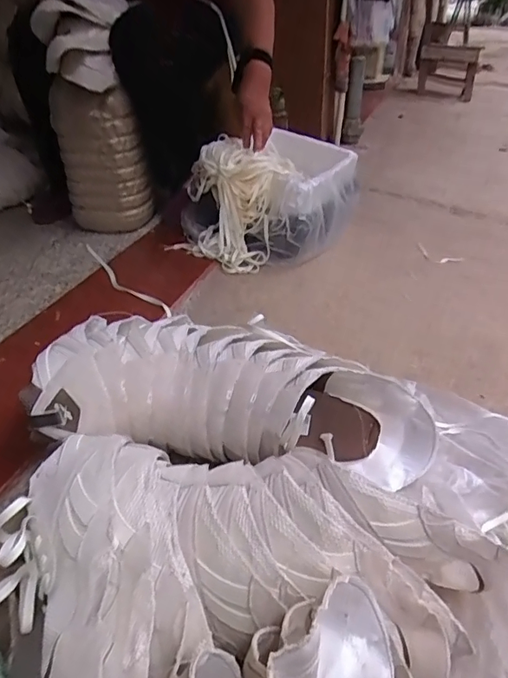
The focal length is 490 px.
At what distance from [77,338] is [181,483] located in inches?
8.20

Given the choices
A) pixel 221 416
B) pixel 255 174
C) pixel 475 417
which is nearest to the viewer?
pixel 221 416

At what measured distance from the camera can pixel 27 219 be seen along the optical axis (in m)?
1.22

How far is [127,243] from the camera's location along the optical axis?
42.88 inches

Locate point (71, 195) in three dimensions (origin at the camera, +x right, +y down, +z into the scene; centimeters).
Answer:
(-40.1, -31.5, 110.0)

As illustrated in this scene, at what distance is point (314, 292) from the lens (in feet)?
3.22

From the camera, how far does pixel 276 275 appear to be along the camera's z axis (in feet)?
3.30

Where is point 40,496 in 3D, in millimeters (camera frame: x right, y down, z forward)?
(-190, 140, 439)

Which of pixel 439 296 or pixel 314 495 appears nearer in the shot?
pixel 314 495

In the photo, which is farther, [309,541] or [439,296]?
[439,296]

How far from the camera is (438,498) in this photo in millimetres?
600

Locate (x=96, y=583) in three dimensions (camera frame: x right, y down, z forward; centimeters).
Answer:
(-12.0, 18.6, 37.4)

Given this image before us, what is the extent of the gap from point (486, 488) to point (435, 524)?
23.0 cm

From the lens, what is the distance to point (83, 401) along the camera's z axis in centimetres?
52.4

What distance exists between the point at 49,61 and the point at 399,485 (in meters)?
0.95

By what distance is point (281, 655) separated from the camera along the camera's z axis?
0.992 feet

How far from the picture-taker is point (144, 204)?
1110 mm

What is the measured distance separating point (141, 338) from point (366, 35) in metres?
1.40

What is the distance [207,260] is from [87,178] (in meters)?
0.32

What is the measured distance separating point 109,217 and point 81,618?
2.997ft

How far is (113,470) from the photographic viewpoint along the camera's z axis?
17.47 inches

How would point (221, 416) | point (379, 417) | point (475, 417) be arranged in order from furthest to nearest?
point (475, 417) → point (379, 417) → point (221, 416)

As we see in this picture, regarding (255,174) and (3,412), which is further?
(255,174)
